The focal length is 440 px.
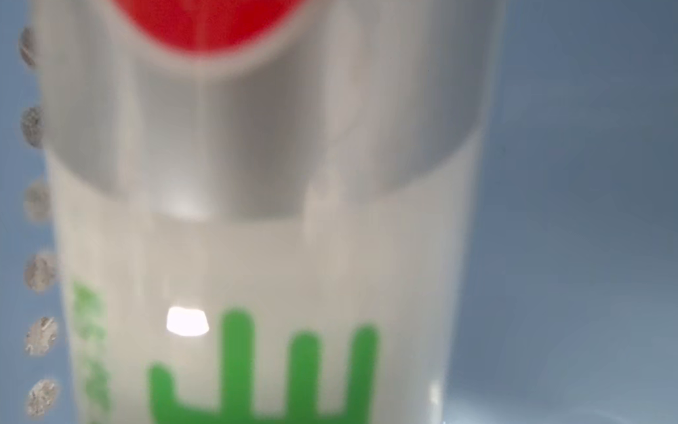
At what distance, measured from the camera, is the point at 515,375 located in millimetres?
127

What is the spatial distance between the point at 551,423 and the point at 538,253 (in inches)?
1.67

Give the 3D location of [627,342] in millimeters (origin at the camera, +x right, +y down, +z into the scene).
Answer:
(68, 30, 120)

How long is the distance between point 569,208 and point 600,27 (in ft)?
0.13

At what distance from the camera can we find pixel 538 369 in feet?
0.41

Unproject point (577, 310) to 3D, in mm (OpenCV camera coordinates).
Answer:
(58, 24, 122)

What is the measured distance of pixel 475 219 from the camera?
0.13 metres

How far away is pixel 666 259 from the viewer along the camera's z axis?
117 mm

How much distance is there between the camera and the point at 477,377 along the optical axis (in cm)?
13.1

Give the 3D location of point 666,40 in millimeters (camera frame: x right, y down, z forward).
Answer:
(71, -35, 115)

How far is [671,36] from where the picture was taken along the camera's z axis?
11.5 centimetres

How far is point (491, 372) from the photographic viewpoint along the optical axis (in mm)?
129

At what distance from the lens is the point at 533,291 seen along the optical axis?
125 millimetres

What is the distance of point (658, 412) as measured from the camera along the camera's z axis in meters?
0.12
